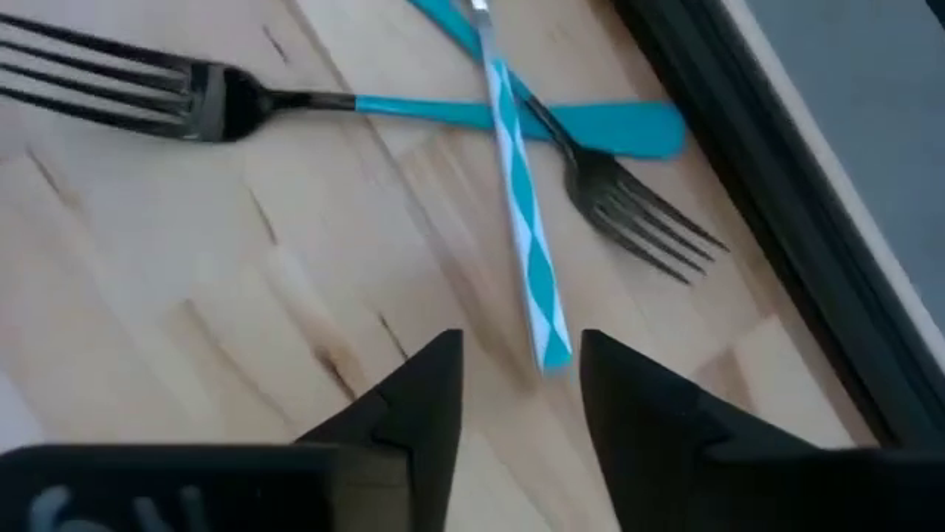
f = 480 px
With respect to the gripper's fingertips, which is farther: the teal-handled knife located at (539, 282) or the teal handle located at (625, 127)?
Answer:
the teal handle
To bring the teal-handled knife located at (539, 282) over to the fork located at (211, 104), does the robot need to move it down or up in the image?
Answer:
up
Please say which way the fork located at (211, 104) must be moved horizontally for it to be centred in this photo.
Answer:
right
